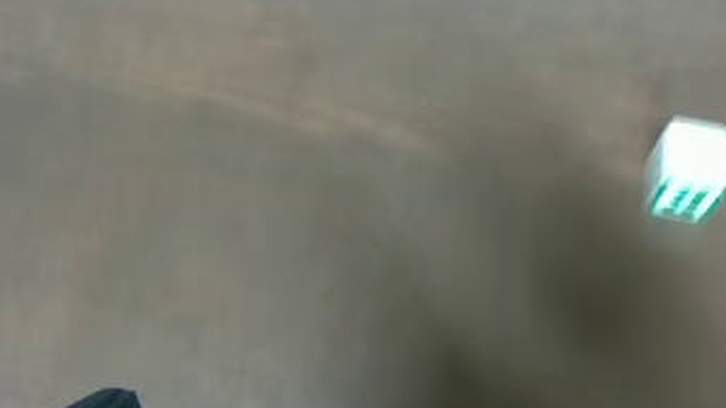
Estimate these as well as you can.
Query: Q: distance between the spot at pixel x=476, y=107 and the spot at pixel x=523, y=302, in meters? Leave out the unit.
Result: 0.108
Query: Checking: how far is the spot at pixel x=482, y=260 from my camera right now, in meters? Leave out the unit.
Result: 0.307
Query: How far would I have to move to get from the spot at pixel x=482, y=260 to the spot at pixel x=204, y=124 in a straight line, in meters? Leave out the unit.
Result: 0.152
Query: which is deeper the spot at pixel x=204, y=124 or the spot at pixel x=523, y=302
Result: spot at pixel x=204, y=124
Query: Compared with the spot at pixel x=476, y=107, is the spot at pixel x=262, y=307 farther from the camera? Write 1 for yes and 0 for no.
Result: 0
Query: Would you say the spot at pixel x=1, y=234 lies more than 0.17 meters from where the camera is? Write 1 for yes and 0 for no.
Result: 1
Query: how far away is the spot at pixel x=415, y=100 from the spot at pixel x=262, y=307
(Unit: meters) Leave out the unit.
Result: 0.129
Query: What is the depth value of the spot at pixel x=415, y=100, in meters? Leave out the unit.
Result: 0.353
